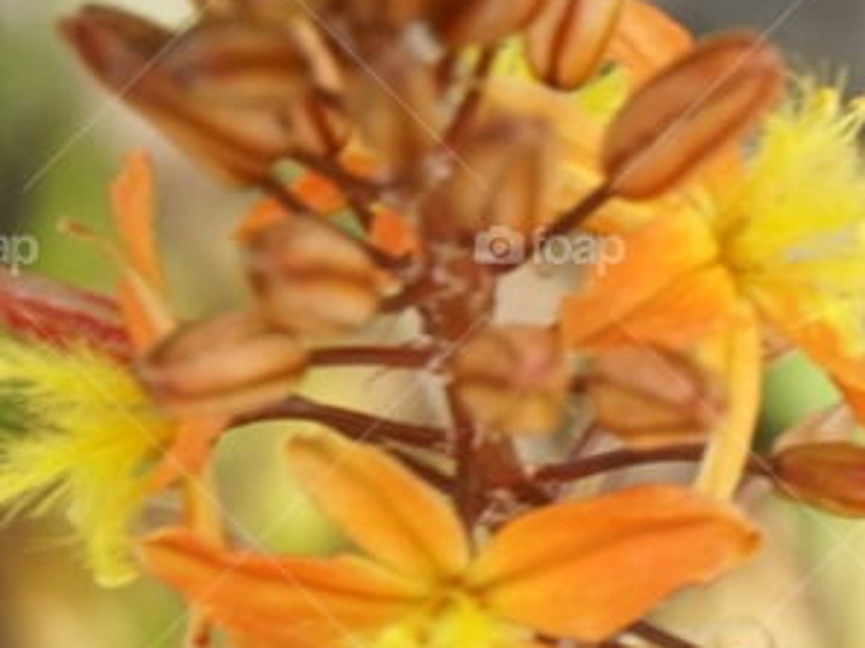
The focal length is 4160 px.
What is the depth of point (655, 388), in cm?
15.2
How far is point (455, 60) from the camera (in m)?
0.157
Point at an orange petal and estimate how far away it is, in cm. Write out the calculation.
Position in the image: (608, 558)
Edges: (476, 584), (757, 526)
Size in the image = √((757 − 476)² + (584 − 526)²) = 287 px
Actual size ≈ 1.1 cm
Distance from the camera = focal length × actual size ÷ size in the image = 4160 × 1.1 ÷ 287 = 15.9 cm
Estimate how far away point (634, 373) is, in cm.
15.3
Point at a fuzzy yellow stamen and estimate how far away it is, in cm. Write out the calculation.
Position in the image: (71, 444)
Edges: (4, 338), (130, 579)
Size in the image = √((130 − 4)² + (579 − 338)²) = 272 px
Actual size ≈ 1.1 cm
Distance from the camera = focal length × actual size ÷ size in the image = 4160 × 1.1 ÷ 272 = 16.8 cm
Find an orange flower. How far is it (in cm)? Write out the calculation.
Position in the image: (464, 626)
Edges: (151, 567), (749, 552)
Size in the image = √((749 − 151)² + (567 − 552)²) = 598 px
Actual size ≈ 2.3 cm
Distance from the camera = focal length × actual size ÷ size in the image = 4160 × 2.3 ÷ 598 = 16.0 cm
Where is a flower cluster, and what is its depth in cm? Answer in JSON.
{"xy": [450, 277], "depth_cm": 15.6}
